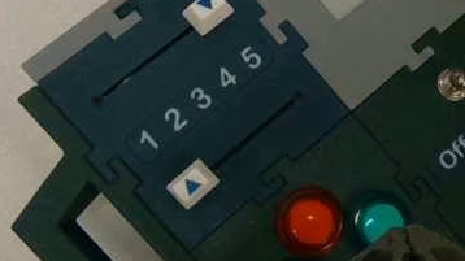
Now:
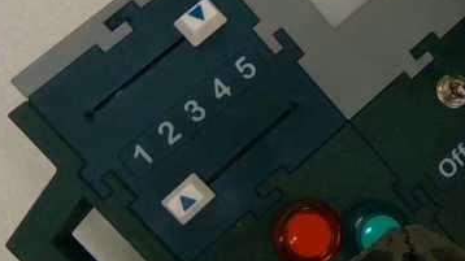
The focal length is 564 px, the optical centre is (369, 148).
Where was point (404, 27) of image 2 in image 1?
[406, 23]
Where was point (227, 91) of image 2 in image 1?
[233, 80]
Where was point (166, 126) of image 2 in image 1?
[173, 113]
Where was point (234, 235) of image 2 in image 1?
[237, 221]
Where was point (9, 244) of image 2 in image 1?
[15, 225]
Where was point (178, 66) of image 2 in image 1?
[185, 55]
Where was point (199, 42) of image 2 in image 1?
[206, 31]
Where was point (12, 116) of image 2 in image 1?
[21, 100]
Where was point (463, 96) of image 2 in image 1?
[463, 89]
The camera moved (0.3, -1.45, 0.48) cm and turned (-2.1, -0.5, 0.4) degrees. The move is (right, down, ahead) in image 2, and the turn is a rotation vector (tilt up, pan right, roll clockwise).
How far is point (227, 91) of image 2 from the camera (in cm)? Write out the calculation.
Same point in image 1: (233, 80)
Lens distortion: small
With the camera's turn undone = (233, 80) rotated by (2.1, 0.5, -0.4) degrees = (237, 60)
Disparity in y = 60 - 91 = -31 px
Pixels from centre = 60 - 148 = -88 px
Depth = (focal length * move down - pixels from centre * move ahead) / disparity = (564 * (-1.45) - (-88) * 0.48) / (-31) = (-817.8 - (-42.24)) / (-31) = -775.56 / (-31) = 25.0 cm
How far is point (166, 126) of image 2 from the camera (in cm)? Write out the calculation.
Same point in image 1: (173, 113)
Lens distortion: small
With the camera's turn undone = (173, 113) rotated by (2.1, 0.5, -0.4) degrees = (178, 94)
Disparity in y = 94 - 126 = -32 px
Pixels from centre = 94 - 148 = -54 px
Depth = (focal length * move down - pixels from centre * move ahead) / disparity = (564 * (-1.45) - (-54) * 0.48) / (-32) = (-817.8 - (-25.92)) / (-32) = -791.88 / (-32) = 24.7 cm
